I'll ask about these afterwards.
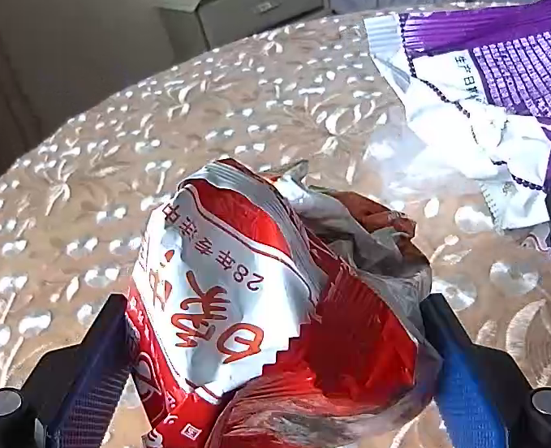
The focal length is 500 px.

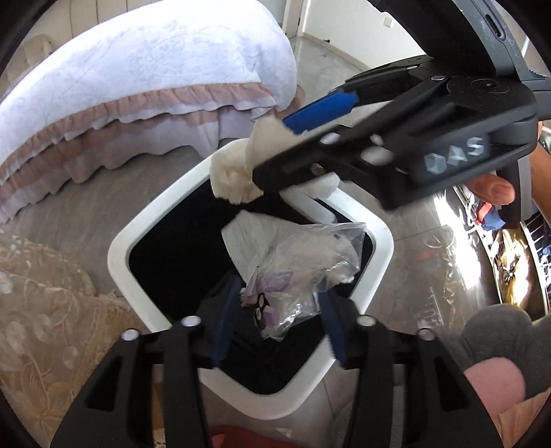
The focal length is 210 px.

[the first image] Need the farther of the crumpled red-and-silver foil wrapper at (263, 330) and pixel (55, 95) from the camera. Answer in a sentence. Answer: Checking the crumpled red-and-silver foil wrapper at (263, 330) against pixel (55, 95), the farther from the camera turns out to be pixel (55, 95).
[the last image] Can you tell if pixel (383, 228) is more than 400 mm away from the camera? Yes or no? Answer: no
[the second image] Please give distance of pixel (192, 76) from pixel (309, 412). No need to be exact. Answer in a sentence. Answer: As the crow flies, pixel (192, 76) to pixel (309, 412) is 731 mm.
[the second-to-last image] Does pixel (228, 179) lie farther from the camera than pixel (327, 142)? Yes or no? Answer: no
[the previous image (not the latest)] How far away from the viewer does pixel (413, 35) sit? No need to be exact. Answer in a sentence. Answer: The estimated depth of pixel (413, 35) from the camera is 145 mm.
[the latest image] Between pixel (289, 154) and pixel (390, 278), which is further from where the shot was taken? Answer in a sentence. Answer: Between pixel (390, 278) and pixel (289, 154), the more distant from the lens is pixel (390, 278).
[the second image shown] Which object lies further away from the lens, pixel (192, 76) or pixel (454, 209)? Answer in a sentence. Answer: From the camera's viewpoint, the farther of pixel (192, 76) and pixel (454, 209) is pixel (454, 209).
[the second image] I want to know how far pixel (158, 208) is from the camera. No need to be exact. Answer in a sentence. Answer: Pixel (158, 208) is at a depth of 174 mm.
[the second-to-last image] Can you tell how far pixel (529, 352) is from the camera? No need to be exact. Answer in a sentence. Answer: The range from the camera to pixel (529, 352) is 196 mm.
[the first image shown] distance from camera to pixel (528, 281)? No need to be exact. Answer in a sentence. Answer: Seen from the camera, pixel (528, 281) lies at a depth of 224 mm.
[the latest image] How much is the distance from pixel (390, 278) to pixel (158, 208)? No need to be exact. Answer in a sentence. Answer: Pixel (390, 278) and pixel (158, 208) are 522 mm apart.
